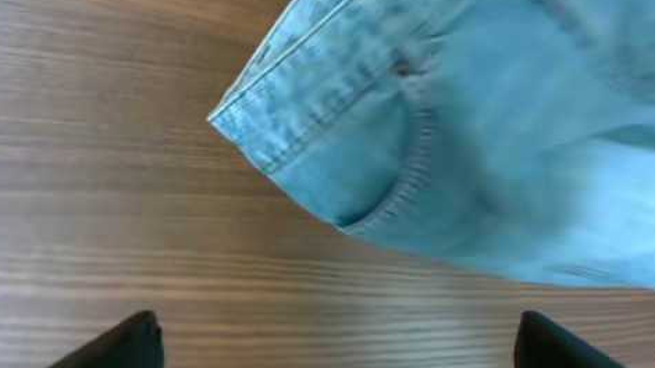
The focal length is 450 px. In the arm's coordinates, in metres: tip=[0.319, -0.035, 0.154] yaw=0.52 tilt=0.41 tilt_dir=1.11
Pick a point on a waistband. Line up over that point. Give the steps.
Waistband: pixel (281, 103)
Spot straight below the gripper: (238, 169)
Error right in the image ≈ 0.024 m
Error up in the image ≈ 0.036 m
Image right, in the arm's axes = (cos(yaw), sin(yaw)) = (cos(0.52), sin(0.52)) = (0.868, 0.497)
Image up, in the arm's axes = (-sin(yaw), cos(yaw)) = (-0.497, 0.868)
Move = error right × image right + error up × image up = 0.024 × (0.868, 0.497) + 0.036 × (-0.497, 0.868) = (0.003, 0.043) m
New position = tip + move = (0.319, -0.035) + (0.003, 0.043) = (0.322, 0.008) m
Length of the move = √(0.003² + 0.043²) = 0.043 m
Lined up already (within 0.02 m)? 0.043 ≥ 0.02, so no
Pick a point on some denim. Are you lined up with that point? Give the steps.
Denim: pixel (476, 104)
Spot straight below the gripper: (238, 169)
Error right in the image ≈ 0.147 m
Error up in the image ≈ 0.033 m
Image right, in the arm's axes = (cos(yaw), sin(yaw)) = (cos(0.52), sin(0.52)) = (0.868, 0.497)
Image up, in the arm's axes = (-sin(yaw), cos(yaw)) = (-0.497, 0.868)
Move = error right × image right + error up × image up = 0.147 × (0.868, 0.497) + 0.033 × (-0.497, 0.868) = (0.111, 0.102) m
New position = tip + move = (0.319, -0.035) + (0.111, 0.102) = (0.430, 0.067) m
Length of the move = √(0.111² + 0.102²) = 0.151 m
Lined up (within 0.02 m)? 0.151 ≥ 0.02, so no
